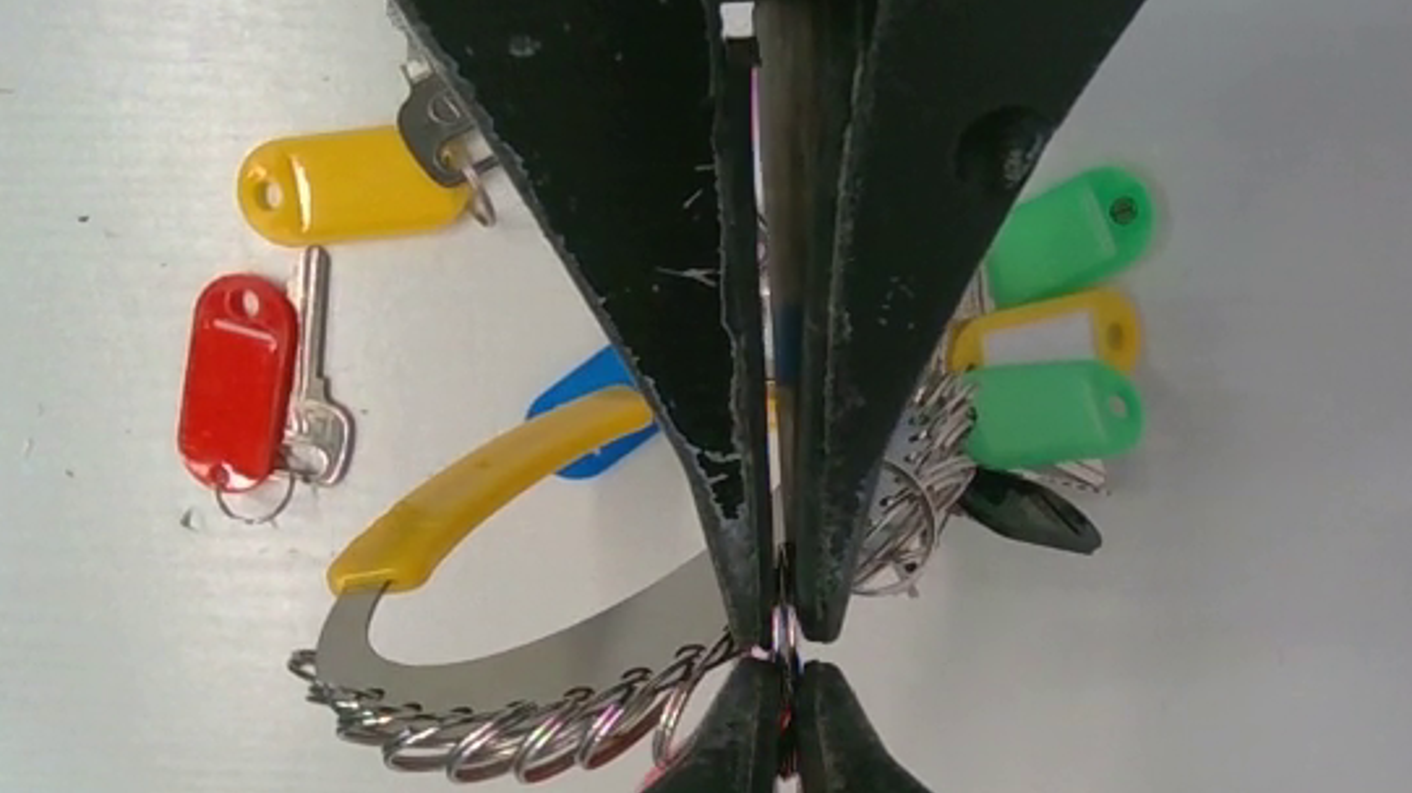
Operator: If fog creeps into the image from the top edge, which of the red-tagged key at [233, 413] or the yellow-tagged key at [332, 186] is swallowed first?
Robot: the yellow-tagged key
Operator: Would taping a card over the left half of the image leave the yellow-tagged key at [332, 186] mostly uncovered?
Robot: no
